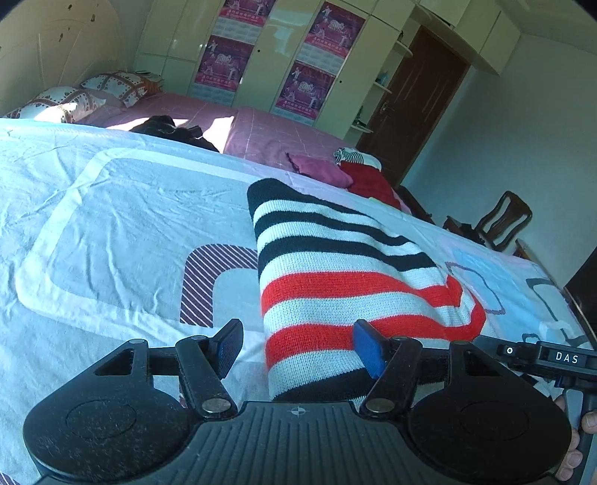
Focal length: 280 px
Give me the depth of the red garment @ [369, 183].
I'd estimate 1.277 metres.

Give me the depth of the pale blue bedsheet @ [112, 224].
I'd estimate 0.199 metres.

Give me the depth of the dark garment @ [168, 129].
I'd estimate 0.739 metres.

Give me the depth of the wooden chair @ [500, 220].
I'd estimate 2.112 metres.

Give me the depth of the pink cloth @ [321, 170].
I'd estimate 1.133 metres.

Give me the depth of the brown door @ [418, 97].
I'd estimate 2.730 metres.

